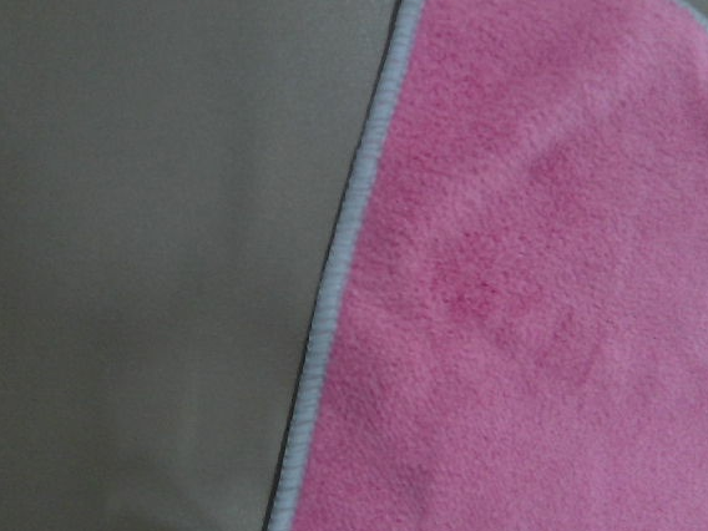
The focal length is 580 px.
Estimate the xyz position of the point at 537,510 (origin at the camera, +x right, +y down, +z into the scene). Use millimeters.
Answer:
(60, 80, 187)

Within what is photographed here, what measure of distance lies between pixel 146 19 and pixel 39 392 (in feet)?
0.29

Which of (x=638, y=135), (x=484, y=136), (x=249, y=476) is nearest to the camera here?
(x=249, y=476)

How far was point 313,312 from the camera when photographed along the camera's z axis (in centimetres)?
15.4

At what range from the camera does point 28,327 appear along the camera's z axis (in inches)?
4.90

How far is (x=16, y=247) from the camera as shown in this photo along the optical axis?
12.3 centimetres

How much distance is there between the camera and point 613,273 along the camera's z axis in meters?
0.20

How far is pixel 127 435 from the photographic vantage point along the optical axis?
0.14 metres

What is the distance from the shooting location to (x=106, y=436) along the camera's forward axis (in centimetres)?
13.2

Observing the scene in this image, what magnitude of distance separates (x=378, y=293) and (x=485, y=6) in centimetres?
9.0

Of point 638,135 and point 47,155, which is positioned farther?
point 638,135

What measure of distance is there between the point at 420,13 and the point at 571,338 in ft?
0.36

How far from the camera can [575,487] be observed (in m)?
0.19

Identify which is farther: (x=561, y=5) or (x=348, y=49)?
(x=561, y=5)

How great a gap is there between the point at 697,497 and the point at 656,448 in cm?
3.5

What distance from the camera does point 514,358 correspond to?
0.591ft

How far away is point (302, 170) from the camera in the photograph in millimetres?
151

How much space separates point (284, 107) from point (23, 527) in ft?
0.38

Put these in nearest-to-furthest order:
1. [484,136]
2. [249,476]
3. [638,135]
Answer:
[249,476]
[484,136]
[638,135]

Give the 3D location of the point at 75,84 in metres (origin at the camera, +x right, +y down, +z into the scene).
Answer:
(-0.062, -0.040, 0.127)

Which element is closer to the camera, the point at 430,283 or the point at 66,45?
the point at 66,45

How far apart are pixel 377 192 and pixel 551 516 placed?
0.401ft

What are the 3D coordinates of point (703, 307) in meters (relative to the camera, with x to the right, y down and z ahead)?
(0.130, 0.016, 0.218)
